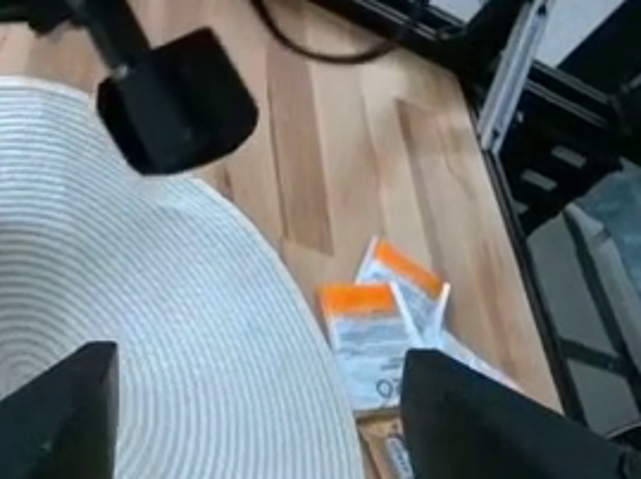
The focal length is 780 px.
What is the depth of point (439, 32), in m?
0.746
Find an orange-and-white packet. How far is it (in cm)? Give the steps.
Location: (370, 327)
Edge pixels: (361, 284), (389, 407)
Size in the image = √((389 - 361)² + (407 - 284)²) = 126 px
Actual size ≈ 7.9 cm
Distance from the camera = focal length × actual size / size in the image = 780 × 7.9 / 126 = 48.9 cm
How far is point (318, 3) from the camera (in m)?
0.707
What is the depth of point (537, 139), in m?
0.817
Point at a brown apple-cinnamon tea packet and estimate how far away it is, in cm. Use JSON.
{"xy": [380, 427], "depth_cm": 43.4}
